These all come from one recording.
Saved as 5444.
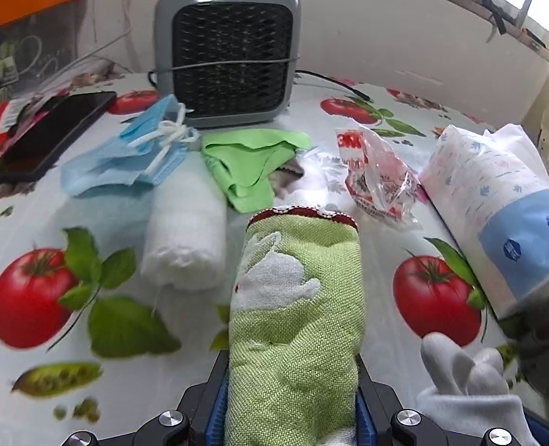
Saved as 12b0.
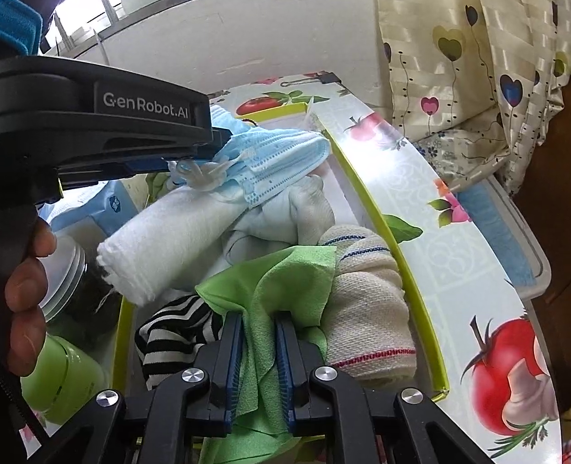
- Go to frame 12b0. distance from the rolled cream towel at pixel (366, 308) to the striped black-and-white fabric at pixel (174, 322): 3.5 inches.
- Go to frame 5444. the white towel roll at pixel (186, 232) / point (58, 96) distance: 14.5 inches.
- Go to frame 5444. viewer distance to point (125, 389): 4.4 inches.
